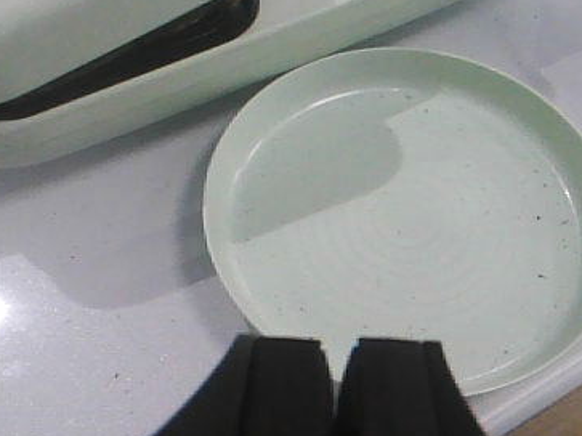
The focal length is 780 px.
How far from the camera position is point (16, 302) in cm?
34.2

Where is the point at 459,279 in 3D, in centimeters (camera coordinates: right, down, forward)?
(7.4, 2.7, 34.3)

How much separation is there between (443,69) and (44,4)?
0.643 ft

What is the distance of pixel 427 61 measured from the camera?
0.395m

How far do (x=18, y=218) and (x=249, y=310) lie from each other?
118mm

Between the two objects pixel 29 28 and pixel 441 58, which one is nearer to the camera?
pixel 29 28

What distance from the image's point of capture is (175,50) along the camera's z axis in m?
0.340

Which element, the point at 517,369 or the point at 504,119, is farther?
the point at 504,119

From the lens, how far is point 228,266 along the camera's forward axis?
1.104 ft

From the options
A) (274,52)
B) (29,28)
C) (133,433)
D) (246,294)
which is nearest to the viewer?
(29,28)

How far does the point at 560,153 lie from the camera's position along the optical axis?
0.373m

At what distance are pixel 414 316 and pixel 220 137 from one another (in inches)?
5.23

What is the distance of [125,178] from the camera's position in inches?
14.80

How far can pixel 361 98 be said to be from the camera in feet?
1.302

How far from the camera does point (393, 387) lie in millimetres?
99

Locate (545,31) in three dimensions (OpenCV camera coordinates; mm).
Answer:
(143, -105, 434)

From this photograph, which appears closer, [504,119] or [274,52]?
[274,52]

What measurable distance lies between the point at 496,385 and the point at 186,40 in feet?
0.634

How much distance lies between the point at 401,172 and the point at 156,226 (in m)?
0.118

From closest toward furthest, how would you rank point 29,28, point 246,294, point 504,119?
point 29,28, point 246,294, point 504,119

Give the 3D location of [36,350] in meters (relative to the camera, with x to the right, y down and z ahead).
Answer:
(-0.104, 0.054, 0.330)

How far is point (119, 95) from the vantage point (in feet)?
1.089

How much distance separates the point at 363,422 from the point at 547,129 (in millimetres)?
316
